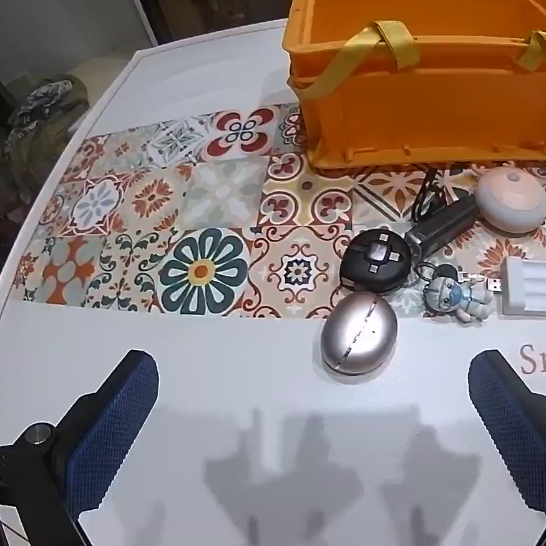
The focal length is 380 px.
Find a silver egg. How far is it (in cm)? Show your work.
Pixel: (360, 327)
Opposite edges: (337, 372), (380, 297)
Size in the image = √((380 - 337)² + (372 - 297)²) = 86 px
Physical size ≈ 6.3 cm
Depth = focal length · physical size / size in the image = 380 · 6.3 / 86 = 27.8 cm
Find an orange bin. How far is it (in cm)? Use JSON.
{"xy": [468, 102], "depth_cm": 31.1}
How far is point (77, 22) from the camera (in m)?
1.261
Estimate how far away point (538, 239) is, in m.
0.310
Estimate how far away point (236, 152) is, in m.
0.436
